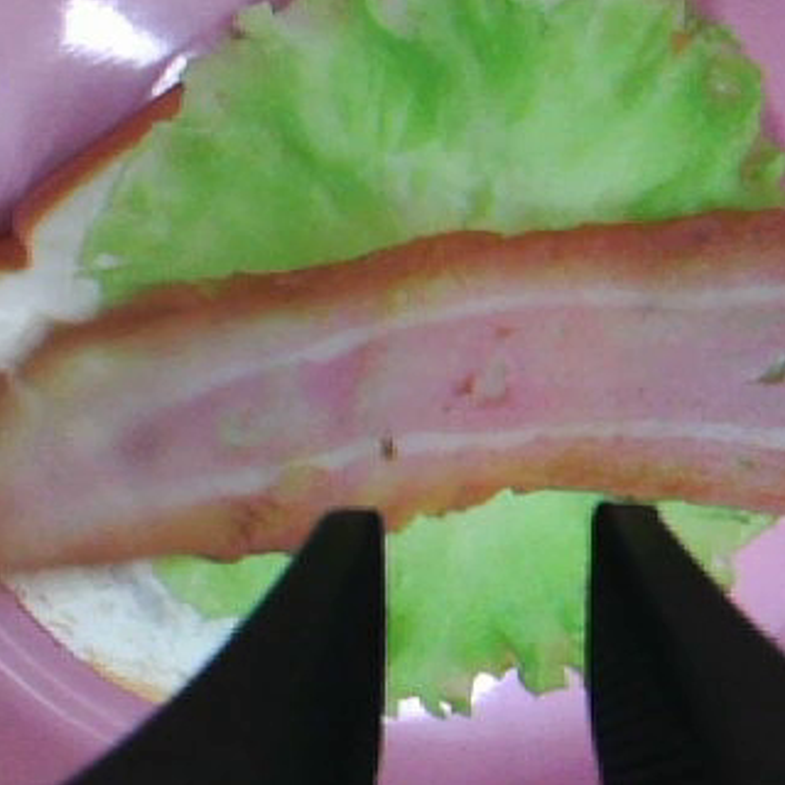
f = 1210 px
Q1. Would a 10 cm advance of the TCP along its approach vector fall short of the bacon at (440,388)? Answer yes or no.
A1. No.

